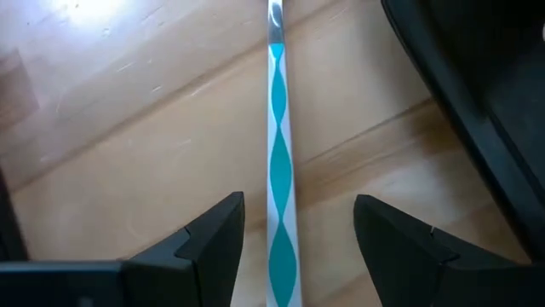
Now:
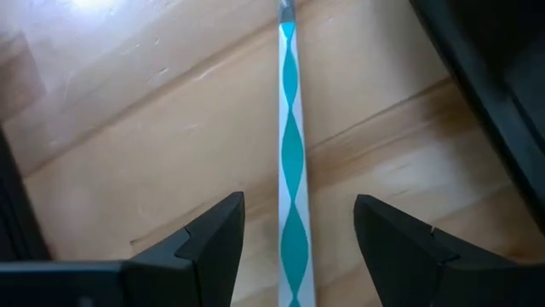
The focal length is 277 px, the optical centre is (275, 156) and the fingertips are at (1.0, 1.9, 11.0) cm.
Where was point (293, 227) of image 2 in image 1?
[281, 244]
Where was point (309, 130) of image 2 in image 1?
[297, 147]
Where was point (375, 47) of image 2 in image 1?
[362, 67]
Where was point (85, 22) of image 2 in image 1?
[81, 41]
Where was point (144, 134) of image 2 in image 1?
[135, 150]
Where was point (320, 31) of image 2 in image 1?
[309, 52]
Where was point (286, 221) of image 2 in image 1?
[273, 238]
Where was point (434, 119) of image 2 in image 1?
[420, 137]
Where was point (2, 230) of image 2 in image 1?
out of view
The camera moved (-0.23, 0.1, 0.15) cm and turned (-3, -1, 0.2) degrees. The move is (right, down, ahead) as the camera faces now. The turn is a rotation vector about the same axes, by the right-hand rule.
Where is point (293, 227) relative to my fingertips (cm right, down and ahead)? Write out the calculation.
Match in image 1: (281, 244)
Lens distortion: small
With the camera's turn undone = (281, 244) rotated by (3, 1, -0.2) degrees = (286, 228)
Parallax in x = 286 - 293 = -7 px, too small to triangulate
Depth: about 10.3 cm
Right of the camera = (x - centre x) * depth / focal length = (293 - 275) * 10.3 / 277 = 0.7 cm
Down from the camera = (y - centre y) * depth / focal length = (227 - 156) * 10.3 / 277 = 2.6 cm
From the fingertips = (right, down, depth) - fingertips = (0.7, 2.6, 10.3) - (1.0, 1.9, 11.0) = (-0.3, 0.7, -0.7) cm
Would closing now pinch that exact spot? yes
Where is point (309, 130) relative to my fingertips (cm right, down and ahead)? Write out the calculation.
Match in image 1: (297, 147)
Lens distortion: small
With the camera's turn undone = (297, 147) rotated by (3, 1, -0.2) degrees = (302, 132)
Parallax in x = 302 - 309 = -7 px, too small to triangulate
Depth: about 10.9 cm
Right of the camera = (x - centre x) * depth / focal length = (309 - 275) * 10.9 / 277 = 1.3 cm
Down from the camera = (y - centre y) * depth / focal length = (130 - 156) * 10.9 / 277 = -1.0 cm
From the fingertips = (right, down, depth) - fingertips = (1.3, -1.0, 10.9) - (1.0, 1.9, 11.0) = (0.3, -2.9, -0.1) cm
Would closing now pinch that exact spot? no
